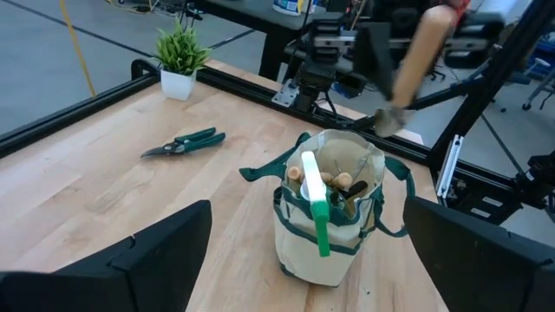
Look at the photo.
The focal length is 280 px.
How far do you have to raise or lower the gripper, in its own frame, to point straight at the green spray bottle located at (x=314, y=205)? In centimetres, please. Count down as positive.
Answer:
6.5
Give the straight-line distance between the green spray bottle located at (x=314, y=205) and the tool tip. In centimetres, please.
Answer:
13.5
